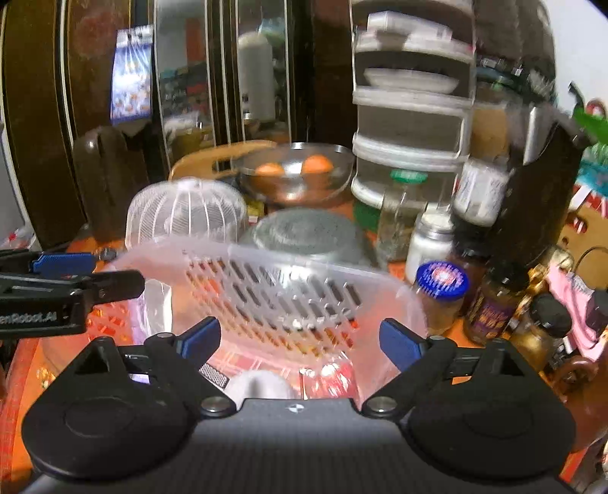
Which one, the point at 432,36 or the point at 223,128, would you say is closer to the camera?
the point at 432,36

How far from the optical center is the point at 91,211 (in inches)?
20.62

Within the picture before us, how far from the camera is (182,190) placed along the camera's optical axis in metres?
0.429

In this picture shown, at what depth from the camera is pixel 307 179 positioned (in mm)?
604

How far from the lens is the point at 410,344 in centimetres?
10.0

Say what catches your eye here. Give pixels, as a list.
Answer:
- red packet (334,376)

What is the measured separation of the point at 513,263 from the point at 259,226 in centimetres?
36.5

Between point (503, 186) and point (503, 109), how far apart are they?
542mm

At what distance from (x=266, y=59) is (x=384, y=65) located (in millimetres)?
777

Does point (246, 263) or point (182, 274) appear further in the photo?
point (182, 274)

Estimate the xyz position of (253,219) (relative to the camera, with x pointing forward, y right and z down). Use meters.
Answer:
(0.589, -0.100, -0.072)

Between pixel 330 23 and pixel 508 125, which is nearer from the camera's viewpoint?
pixel 508 125

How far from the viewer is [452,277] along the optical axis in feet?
0.954

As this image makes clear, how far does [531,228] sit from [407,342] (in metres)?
0.340

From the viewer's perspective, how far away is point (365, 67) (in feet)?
1.364

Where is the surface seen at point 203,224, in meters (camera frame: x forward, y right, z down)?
(0.407, -0.147, -0.044)

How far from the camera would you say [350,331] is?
252mm

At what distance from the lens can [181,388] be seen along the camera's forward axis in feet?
0.200
